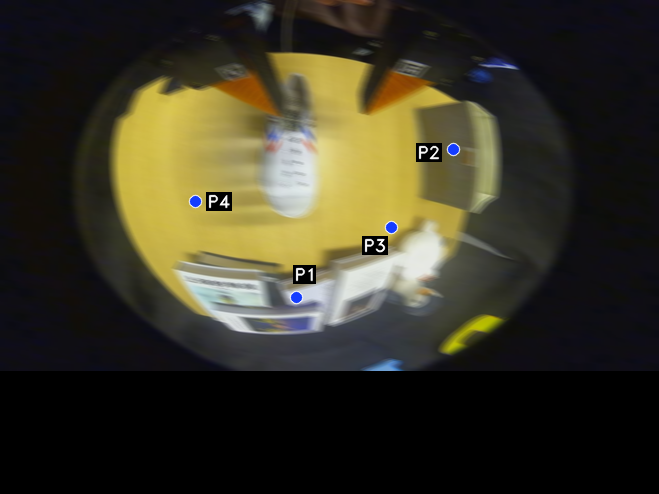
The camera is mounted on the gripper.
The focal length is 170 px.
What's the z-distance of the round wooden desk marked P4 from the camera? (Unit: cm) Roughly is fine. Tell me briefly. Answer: Looks like 22 centimetres.
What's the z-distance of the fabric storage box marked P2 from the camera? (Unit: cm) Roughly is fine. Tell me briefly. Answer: Close to 28 centimetres.
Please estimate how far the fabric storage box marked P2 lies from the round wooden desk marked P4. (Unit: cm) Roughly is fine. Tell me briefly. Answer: Roughly 51 centimetres in a straight line.
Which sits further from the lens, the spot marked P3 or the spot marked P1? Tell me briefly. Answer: The farther one is the spot marked P3.
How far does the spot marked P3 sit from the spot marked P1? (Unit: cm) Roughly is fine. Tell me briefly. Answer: Close to 29 centimetres.
